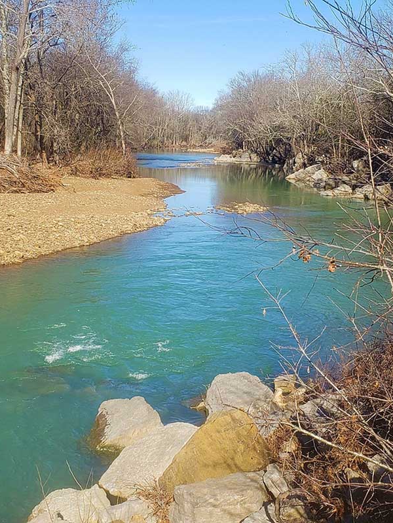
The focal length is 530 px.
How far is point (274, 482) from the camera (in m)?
3.92
